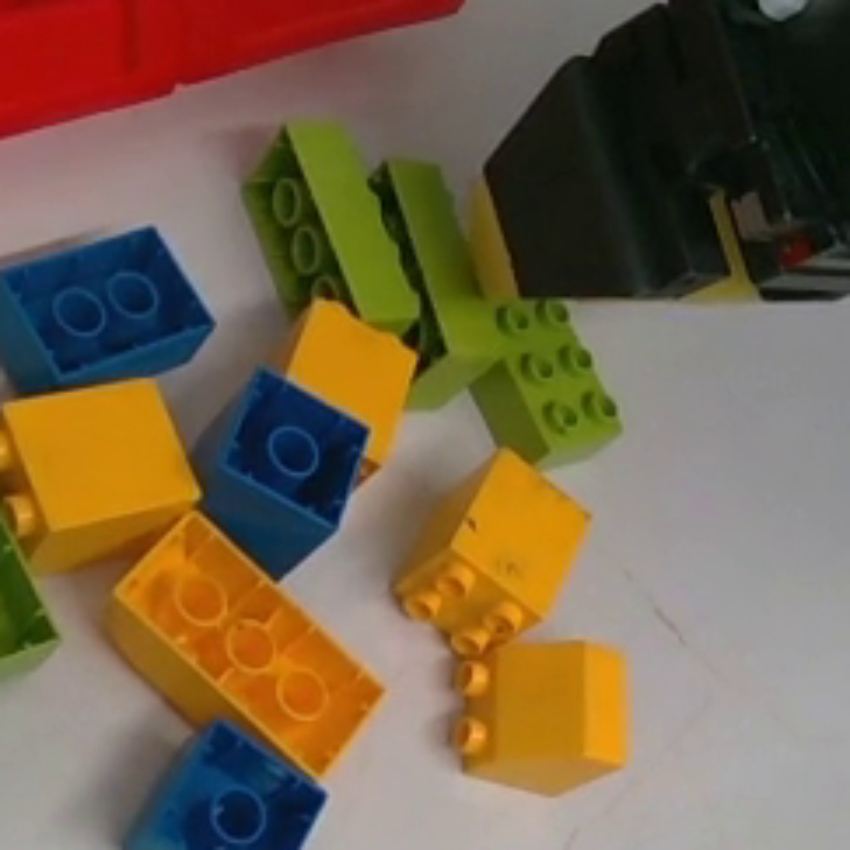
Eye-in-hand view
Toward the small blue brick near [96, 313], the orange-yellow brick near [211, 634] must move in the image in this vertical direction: up.
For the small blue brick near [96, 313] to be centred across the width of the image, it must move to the right.
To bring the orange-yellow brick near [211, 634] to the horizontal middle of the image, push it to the right.
